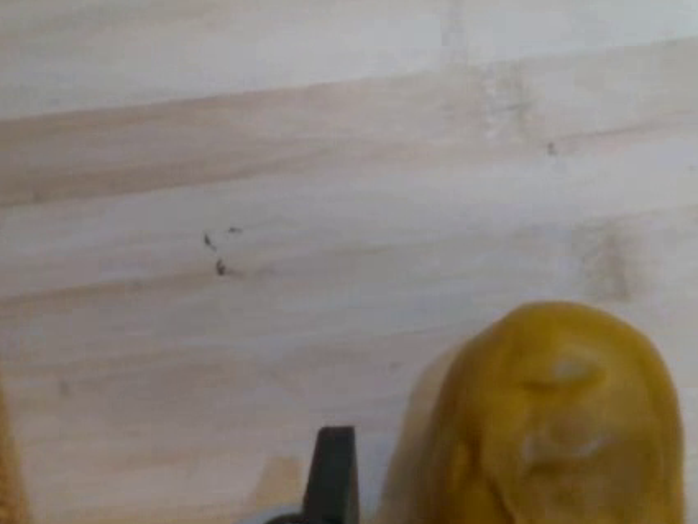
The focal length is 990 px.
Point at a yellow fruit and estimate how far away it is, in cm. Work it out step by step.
Location: (554, 495)
Edge pixels: (428, 444), (682, 479)
Apparent size = sqrt((682 - 428)**2 + (479 - 444)**2) = 256 px
Real size ~ 5.4 cm
Distance = focal length * real size / apparent size = 990 * 5.4 / 256 = 20.9 cm
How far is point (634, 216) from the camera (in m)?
0.27
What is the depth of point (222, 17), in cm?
27.9
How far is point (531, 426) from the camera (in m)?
0.20
